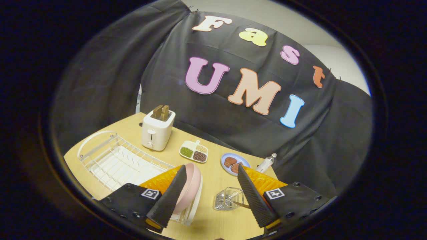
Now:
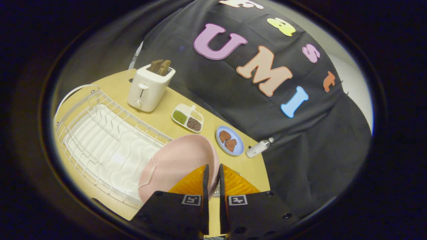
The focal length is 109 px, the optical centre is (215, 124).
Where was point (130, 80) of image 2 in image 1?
[140, 124]
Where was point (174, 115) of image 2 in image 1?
[181, 151]
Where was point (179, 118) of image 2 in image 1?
[186, 153]
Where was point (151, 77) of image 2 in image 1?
[156, 124]
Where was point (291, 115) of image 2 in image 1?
[292, 125]
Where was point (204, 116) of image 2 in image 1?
[209, 148]
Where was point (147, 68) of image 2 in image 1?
[151, 116]
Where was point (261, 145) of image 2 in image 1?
[266, 162]
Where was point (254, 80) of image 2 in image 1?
[247, 104]
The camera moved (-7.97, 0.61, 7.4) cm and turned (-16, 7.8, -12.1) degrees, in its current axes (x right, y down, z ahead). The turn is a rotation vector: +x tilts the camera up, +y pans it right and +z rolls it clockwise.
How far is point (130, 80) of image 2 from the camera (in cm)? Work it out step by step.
Match in image 1: (140, 124)
Lens distortion: too large to triangulate
Depth by eye ≈ 43.4 cm
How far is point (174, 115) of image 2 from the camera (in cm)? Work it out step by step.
Match in image 1: (181, 151)
Lens distortion: too large to triangulate
Depth by eye ≈ 47.5 cm
